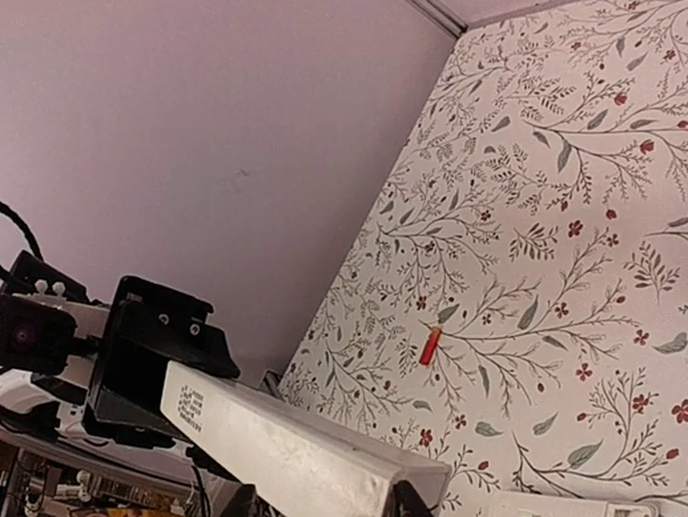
Question: How far is pixel 568,336 from me, looking through this camera?
(1) 72.0 cm
(2) 34.6 cm
Answer: 2

Question: Check if pixel 455,173 is closer to camera than pixel 136,477.
(1) Yes
(2) No
Answer: 1

Question: Between pixel 273,161 and pixel 151,311, which is nearer the lens?
(1) pixel 151,311
(2) pixel 273,161
Answer: 1

Question: closer one? pixel 477,31 / pixel 19,155
(1) pixel 477,31
(2) pixel 19,155
Answer: 2

